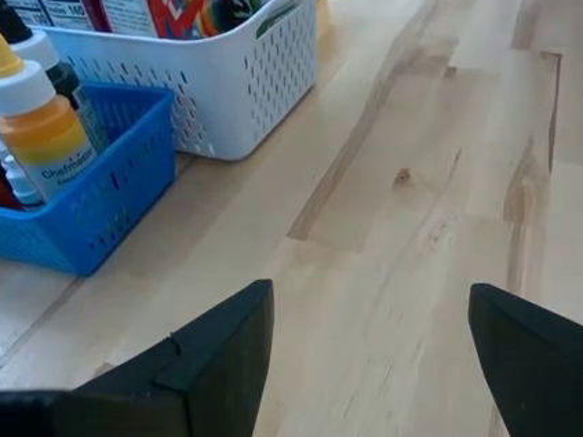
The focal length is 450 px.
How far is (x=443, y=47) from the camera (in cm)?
39.2

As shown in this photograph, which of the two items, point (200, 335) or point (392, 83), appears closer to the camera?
point (200, 335)

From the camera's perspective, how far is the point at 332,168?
0.935ft

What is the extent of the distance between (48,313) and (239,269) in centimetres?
9.5

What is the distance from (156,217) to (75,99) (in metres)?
0.076

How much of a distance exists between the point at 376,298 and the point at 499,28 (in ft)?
1.095

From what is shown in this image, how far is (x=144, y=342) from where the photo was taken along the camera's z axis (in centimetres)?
21.0

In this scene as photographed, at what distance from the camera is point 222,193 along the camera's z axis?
28.1cm

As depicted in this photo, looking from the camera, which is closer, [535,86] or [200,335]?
[200,335]

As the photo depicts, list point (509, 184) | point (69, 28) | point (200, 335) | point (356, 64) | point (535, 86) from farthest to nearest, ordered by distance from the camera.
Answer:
point (356, 64)
point (535, 86)
point (69, 28)
point (509, 184)
point (200, 335)

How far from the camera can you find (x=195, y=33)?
0.940 feet

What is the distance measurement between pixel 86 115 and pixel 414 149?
0.198 meters

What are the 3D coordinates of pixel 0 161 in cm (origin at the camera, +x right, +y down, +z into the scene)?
(-16.8, -3.3, 27.3)

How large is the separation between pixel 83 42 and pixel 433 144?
221 millimetres

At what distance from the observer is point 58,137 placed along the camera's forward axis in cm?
22.1

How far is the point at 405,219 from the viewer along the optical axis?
24.3cm

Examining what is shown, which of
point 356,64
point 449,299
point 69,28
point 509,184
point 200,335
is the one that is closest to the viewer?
point 200,335

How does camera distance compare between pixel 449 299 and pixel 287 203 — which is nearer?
pixel 449 299

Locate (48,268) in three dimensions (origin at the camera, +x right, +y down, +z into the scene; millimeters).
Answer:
(-131, 27, 253)

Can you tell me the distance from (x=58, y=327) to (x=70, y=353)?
0.74 inches

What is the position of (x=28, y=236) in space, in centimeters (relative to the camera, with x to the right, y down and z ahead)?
(-12.2, 0.8, 21.8)

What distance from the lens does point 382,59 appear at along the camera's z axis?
0.388 meters

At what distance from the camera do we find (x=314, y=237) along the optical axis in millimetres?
243
